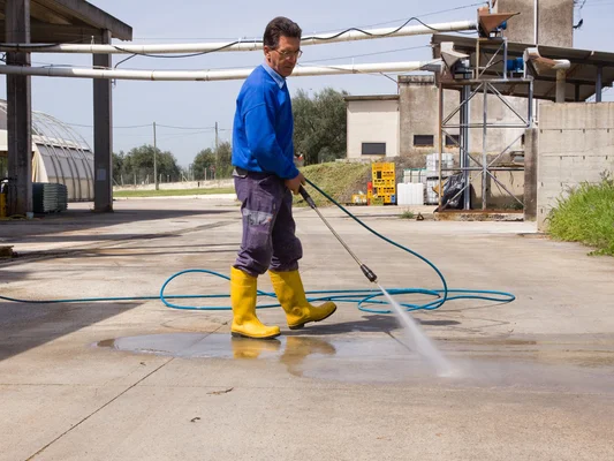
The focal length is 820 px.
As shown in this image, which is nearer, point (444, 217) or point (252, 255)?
point (252, 255)

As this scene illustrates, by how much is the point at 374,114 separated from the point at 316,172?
27.3 feet

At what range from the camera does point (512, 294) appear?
24.3ft

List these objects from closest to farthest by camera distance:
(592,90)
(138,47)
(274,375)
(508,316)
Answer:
1. (274,375)
2. (508,316)
3. (138,47)
4. (592,90)

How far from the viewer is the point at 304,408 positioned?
11.6ft

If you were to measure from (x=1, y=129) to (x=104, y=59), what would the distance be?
69.5ft

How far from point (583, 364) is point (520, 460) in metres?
1.72

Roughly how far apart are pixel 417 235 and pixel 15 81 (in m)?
15.0

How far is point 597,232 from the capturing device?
1269 centimetres

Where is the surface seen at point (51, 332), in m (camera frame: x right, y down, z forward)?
(-1.73, 0.69, 5.51)

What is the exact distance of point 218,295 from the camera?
7055mm

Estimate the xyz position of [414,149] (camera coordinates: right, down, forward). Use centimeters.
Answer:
(688, -522, 5240)

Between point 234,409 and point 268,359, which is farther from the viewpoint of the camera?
point 268,359

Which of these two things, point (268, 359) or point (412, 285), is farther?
point (412, 285)

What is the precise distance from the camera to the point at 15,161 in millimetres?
25413

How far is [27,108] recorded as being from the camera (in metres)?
25.6

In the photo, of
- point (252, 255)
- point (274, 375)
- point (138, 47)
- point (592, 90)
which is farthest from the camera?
point (592, 90)

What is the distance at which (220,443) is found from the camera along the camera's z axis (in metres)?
3.09

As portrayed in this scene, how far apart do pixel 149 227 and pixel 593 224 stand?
1119 cm

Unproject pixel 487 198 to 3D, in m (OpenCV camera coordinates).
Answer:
(6.13, -1.07, 27.64)

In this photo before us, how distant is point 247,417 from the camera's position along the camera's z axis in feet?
11.2

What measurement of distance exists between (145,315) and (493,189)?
2277cm

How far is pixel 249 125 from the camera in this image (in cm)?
509
